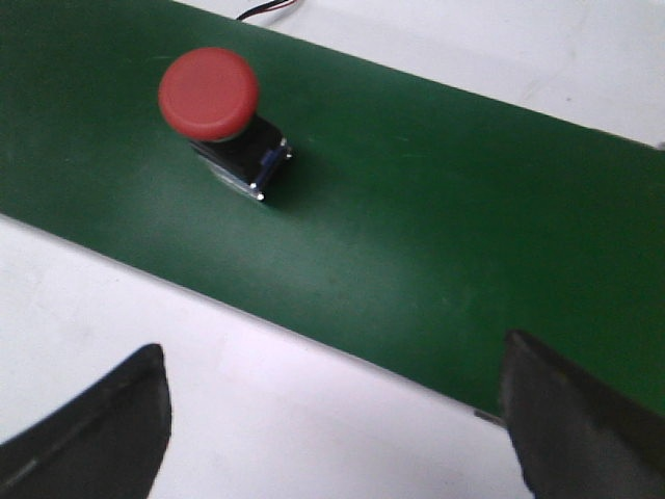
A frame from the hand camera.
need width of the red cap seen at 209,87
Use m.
~0.037 m
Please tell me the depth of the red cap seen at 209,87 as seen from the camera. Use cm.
~18.9 cm
